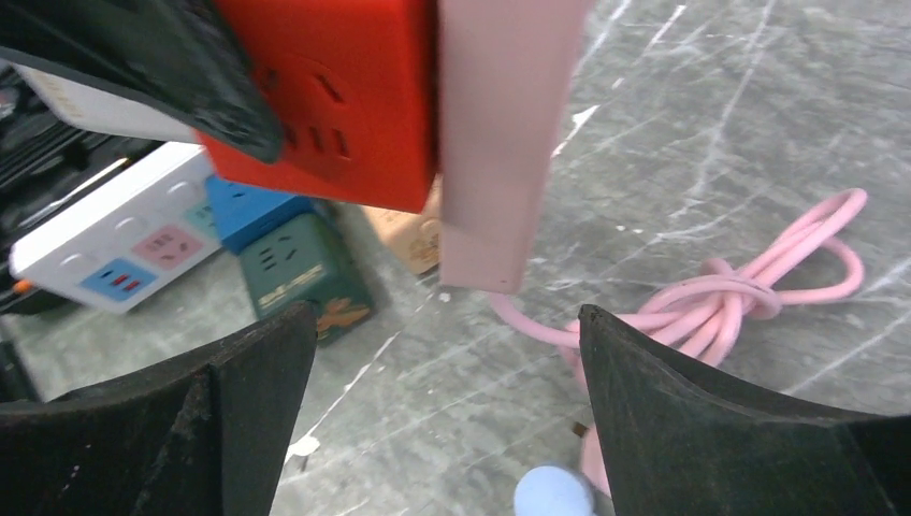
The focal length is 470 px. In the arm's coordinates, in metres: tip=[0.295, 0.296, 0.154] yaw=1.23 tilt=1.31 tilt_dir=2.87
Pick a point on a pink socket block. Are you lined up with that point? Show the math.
Pink socket block: at (169, 246)
Spot straight below the gripper: (512, 386)
Gap right in the image ~ -0.239 m
Gap up in the image ~ 0.100 m
Image right, in the arm's axes = (cos(yaw), sin(yaw)) = (cos(1.23), sin(1.23)) = (0.334, 0.942)
Image up, in the arm's axes = (-sin(yaw), cos(yaw)) = (-0.942, 0.334)
Move = gap right * image right + gap up * image up = -0.239 * (0.334, 0.942) + 0.100 * (-0.942, 0.334) = (-0.174, -0.192) m
Goal = tip + move = (0.295, 0.296) + (-0.174, -0.192) = (0.121, 0.104) m
Length of the move = sqrt((-0.174)**2 + (-0.192)**2) = 0.259 m
Lined up (within 0.02 m)? 0.259 >= 0.02, so no
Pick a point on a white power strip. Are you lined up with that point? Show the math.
White power strip: at (131, 237)
Spot straight below the gripper: (512, 386)
Gap right in the image ~ -0.248 m
Gap up in the image ~ 0.097 m
Image right, in the arm's axes = (cos(yaw), sin(yaw)) = (cos(1.23), sin(1.23)) = (0.334, 0.942)
Image up, in the arm's axes = (-sin(yaw), cos(yaw)) = (-0.942, 0.334)
Move = gap right * image right + gap up * image up = -0.248 * (0.334, 0.942) + 0.097 * (-0.942, 0.334) = (-0.174, -0.201) m
Goal = tip + move = (0.295, 0.296) + (-0.174, -0.201) = (0.121, 0.095) m
Length of the move = sqrt((-0.174)**2 + (-0.201)**2) = 0.266 m
Lined up (within 0.02 m)? 0.266 >= 0.02, so no
